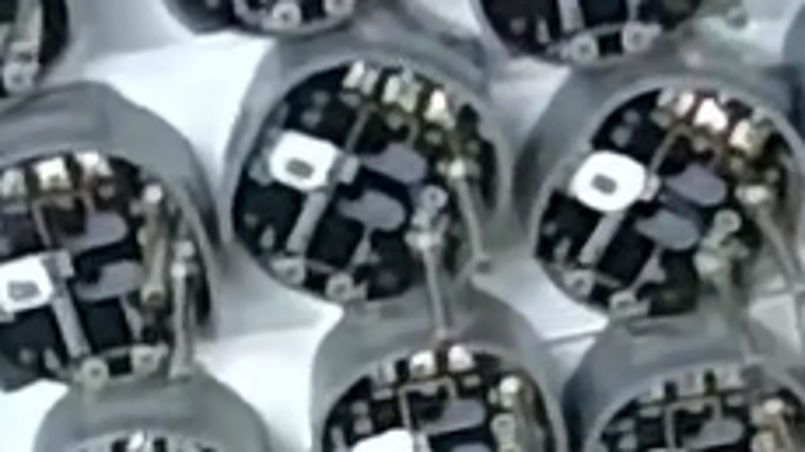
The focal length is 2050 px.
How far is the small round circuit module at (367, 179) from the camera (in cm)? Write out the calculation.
Edges: (380, 13), (380, 302)
True size ≈ 2.8 cm
Size in the image = 302 - 13 = 289 px
Depth = focal length × true size / size in the image = 2050 × 2.8 / 289 = 19.9 cm
